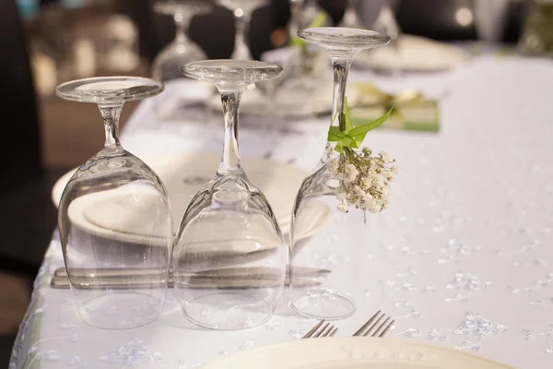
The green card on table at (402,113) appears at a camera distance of 1177 millimeters.
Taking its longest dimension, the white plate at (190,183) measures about 245 millimeters.
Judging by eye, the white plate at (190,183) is 917 millimeters from the camera.
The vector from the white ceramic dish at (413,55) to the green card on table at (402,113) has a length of 340 millimeters.
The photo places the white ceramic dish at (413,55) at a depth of 1495 millimeters.
